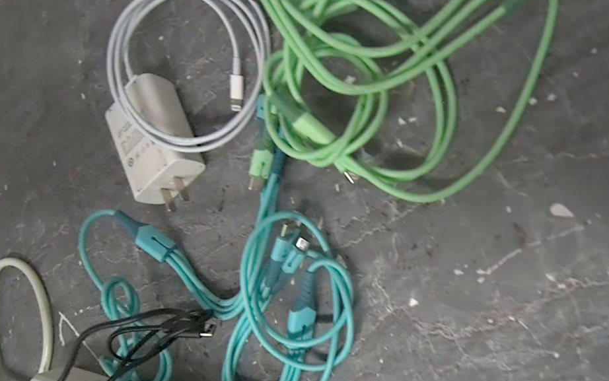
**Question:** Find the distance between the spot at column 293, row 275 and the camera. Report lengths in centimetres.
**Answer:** 25.1 centimetres from the camera.

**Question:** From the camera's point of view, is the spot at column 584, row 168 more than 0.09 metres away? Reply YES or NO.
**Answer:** YES

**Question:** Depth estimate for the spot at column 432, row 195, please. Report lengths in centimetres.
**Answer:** Somewhere near 20.2 centimetres.

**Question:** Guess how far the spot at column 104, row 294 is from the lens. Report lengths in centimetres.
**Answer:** That's 30.1 centimetres.

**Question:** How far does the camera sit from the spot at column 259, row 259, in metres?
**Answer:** It's roughly 0.243 metres from the lens.

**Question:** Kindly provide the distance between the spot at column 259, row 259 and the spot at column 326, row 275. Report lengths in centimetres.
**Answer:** It comes to 3.7 centimetres.

